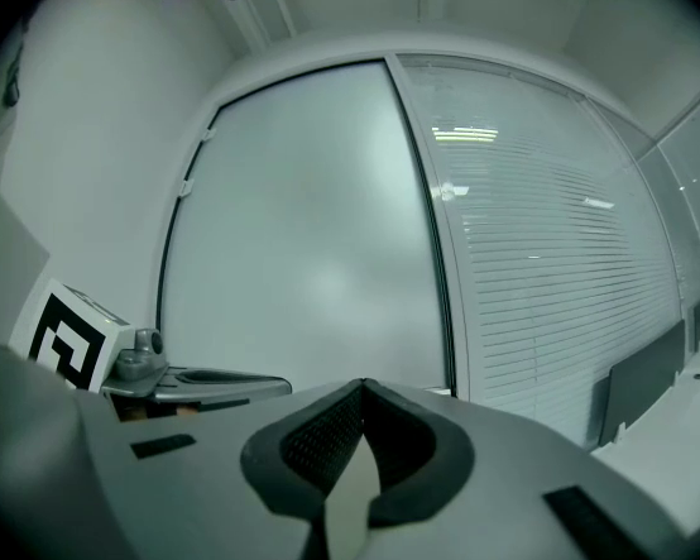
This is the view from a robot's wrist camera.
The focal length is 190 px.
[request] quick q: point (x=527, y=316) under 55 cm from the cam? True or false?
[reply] True
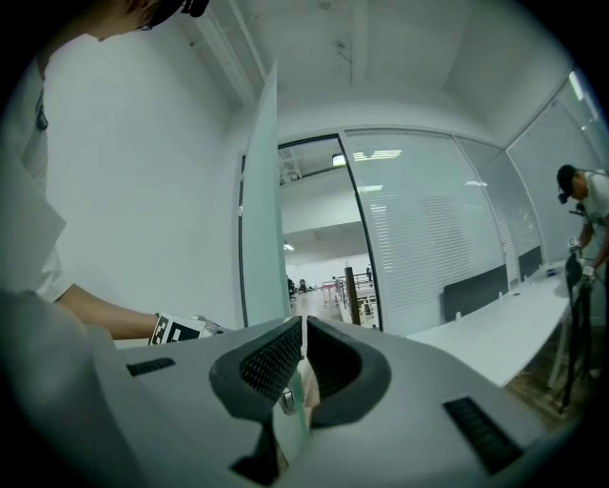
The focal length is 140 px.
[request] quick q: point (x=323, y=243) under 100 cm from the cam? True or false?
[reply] False
